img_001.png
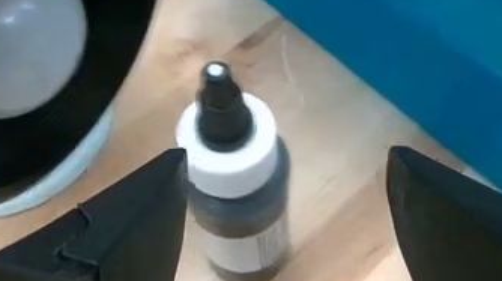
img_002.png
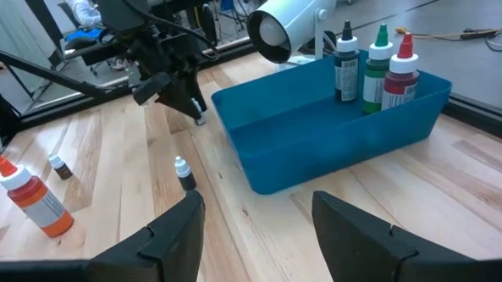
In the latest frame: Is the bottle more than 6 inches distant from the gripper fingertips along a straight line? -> yes
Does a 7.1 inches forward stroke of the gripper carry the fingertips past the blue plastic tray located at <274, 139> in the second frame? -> no
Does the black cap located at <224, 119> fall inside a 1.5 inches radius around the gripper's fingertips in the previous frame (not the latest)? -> yes
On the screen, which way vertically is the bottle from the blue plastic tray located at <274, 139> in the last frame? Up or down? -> down
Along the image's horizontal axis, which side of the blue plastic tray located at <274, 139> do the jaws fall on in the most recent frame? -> left
